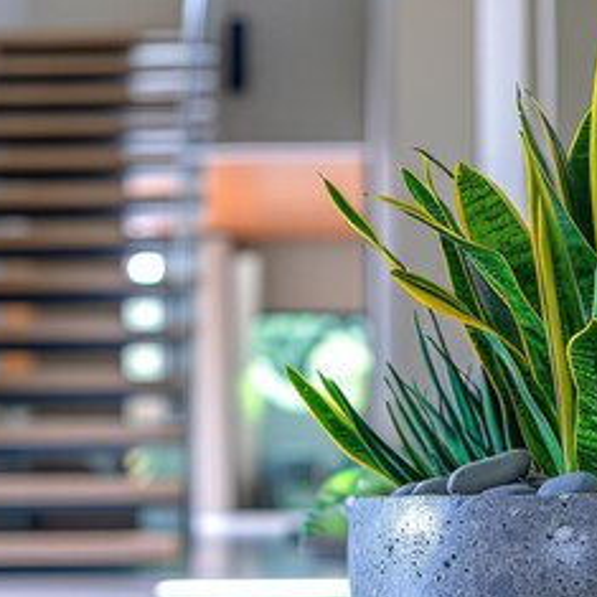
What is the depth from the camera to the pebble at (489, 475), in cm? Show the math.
Edge pixels: (447, 485), (531, 461)
True size parallel to the image plane ≈ 6.3 cm
Size in the image = √((531 − 447)² + (485 − 461)²) = 87 px
Focal length ≈ 1740 px
Distance = focal length × true size / size in the image = 1740 × 6.3 / 87 = 126.0 cm
